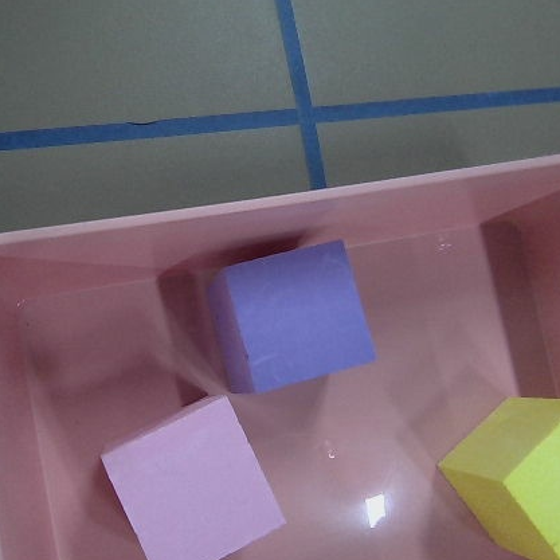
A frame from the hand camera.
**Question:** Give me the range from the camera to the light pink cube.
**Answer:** That's 27.5 cm.

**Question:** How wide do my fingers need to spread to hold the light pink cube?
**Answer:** I'd estimate 6.1 cm.

